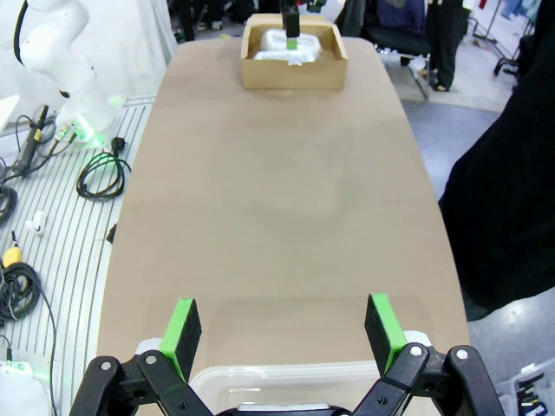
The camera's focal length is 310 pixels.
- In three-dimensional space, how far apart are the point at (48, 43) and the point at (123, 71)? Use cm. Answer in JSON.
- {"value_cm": 140.6}
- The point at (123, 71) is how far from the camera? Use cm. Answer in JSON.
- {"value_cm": 171.9}
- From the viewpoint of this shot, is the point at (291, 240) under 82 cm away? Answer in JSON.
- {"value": true}
